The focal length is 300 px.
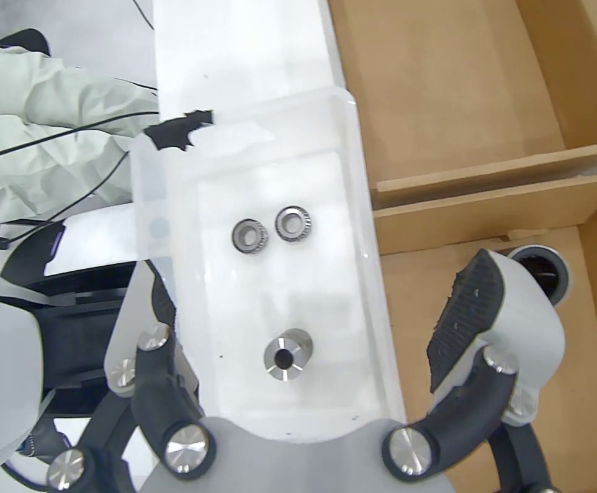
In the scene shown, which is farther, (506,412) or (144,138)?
(144,138)

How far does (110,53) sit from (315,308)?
137.8 centimetres

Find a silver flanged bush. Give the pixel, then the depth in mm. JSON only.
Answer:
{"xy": [288, 357], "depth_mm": 261}

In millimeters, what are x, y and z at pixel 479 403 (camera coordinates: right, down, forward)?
(42, 37, 65)

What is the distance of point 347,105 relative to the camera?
22.4cm

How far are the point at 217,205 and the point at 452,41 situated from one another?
31.4cm

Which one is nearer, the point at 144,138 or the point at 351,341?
the point at 144,138

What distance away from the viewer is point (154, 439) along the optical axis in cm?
6.7

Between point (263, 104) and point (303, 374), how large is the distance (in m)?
0.258

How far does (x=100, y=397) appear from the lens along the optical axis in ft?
2.087

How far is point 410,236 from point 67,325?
0.714 metres

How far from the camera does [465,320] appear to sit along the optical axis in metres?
0.089

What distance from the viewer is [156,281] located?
106 millimetres

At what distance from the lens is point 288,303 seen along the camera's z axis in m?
0.317

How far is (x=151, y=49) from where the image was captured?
109.5cm

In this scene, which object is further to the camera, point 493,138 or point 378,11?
point 378,11

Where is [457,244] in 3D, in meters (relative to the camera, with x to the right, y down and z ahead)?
(0.154, -0.002, 0.280)

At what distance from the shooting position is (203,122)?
0.251 meters
